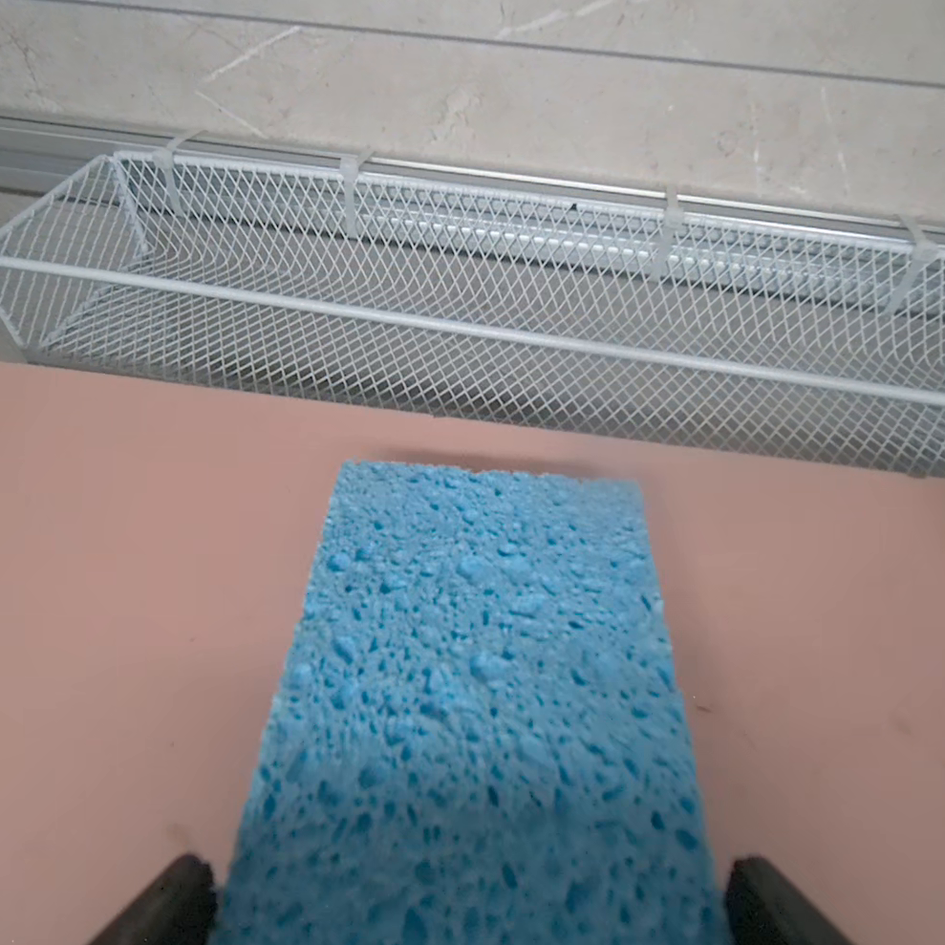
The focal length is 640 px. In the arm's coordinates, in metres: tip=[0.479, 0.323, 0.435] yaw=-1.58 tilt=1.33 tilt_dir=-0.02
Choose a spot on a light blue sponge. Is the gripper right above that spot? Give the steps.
Light blue sponge: at (472, 928)
Spot straight below the gripper: (467, 884)
Offset right in the picture ~ 0.001 m
Offset up in the picture ~ -0.006 m
Picture right, in the arm's axes = (cos(yaw), sin(yaw)) = (cos(-1.58), sin(-1.58)) = (-0.009, -1.000)
Picture up, in the arm's axes = (-sin(yaw), cos(yaw)) = (1.000, -0.009)
Move = offset right * picture right + offset up * picture up = 0.001 * (-0.009, -1.000) + (-0.006) * (1.000, -0.009) = (-0.006, -0.001) m
New position = tip + move = (0.479, 0.323) + (-0.006, -0.001) = (0.473, 0.322) m
Distance to move = sqrt((-0.006)**2 + (-0.001)**2) = 0.006 m
Lined up (within 0.02 m)? 0.006 < 0.02, so yes
